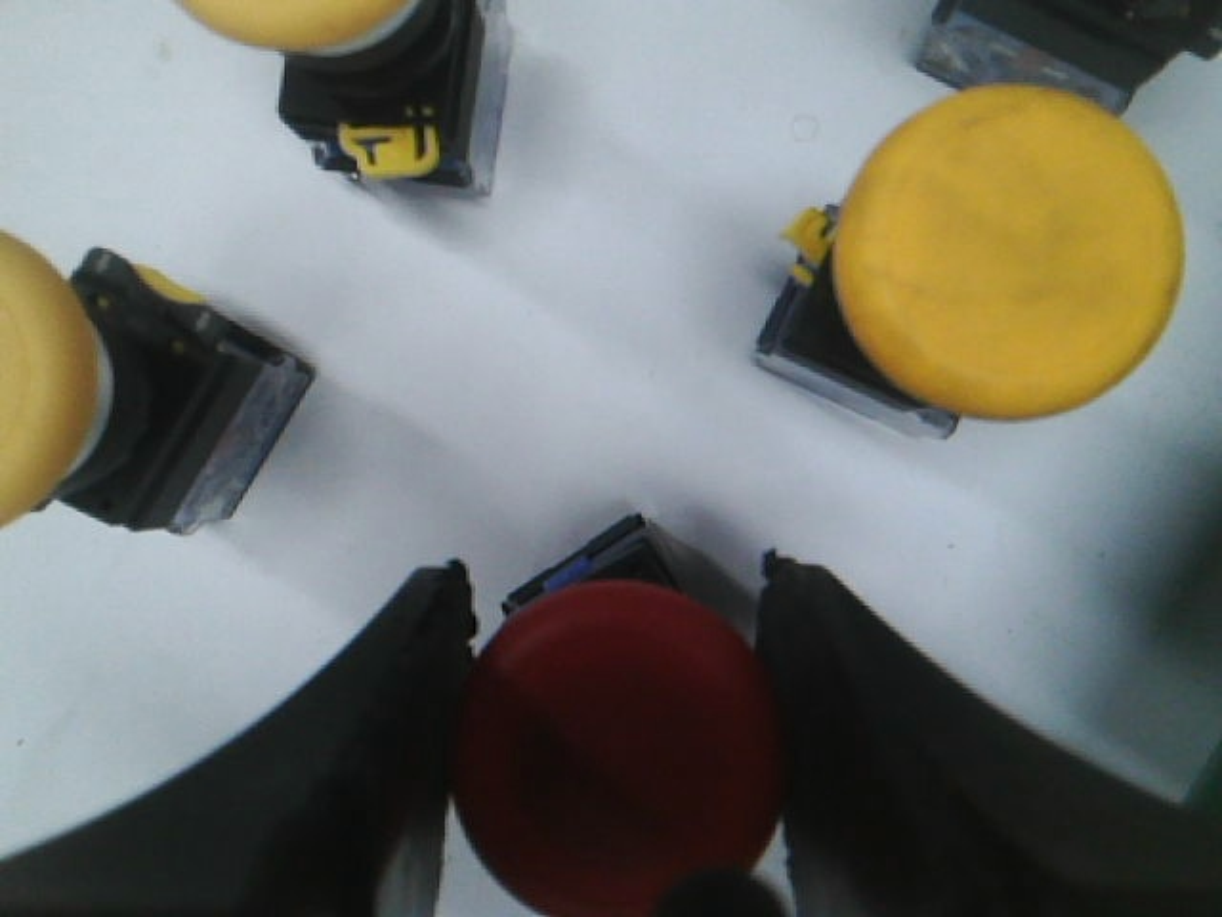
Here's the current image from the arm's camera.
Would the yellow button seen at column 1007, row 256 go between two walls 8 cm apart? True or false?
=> True.
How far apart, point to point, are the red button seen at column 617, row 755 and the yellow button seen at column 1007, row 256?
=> The distance is about 69 mm.
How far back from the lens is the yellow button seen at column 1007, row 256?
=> 105 mm from the camera.
